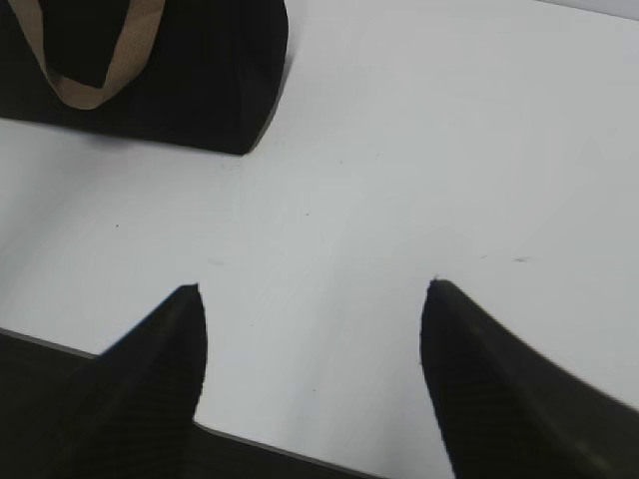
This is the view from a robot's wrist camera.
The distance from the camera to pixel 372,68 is 49.0 centimeters.
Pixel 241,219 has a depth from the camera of 39.7 centimeters.
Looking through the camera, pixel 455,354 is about 9.9 centimeters away.
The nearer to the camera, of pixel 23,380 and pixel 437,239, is pixel 23,380.
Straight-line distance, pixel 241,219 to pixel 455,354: 31.3 centimeters.
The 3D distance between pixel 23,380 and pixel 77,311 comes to 5.4 centimeters.
